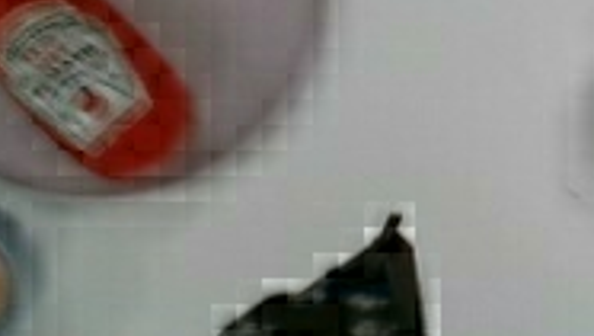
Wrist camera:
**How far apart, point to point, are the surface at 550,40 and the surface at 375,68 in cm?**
10.5 centimeters

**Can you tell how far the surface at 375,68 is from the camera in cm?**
57.4 centimeters

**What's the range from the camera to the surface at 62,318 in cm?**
59.8 centimeters

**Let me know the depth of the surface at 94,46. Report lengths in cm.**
54.3 centimeters

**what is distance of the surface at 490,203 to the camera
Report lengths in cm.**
57.5 centimeters

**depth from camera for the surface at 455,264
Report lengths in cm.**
57.9 centimeters

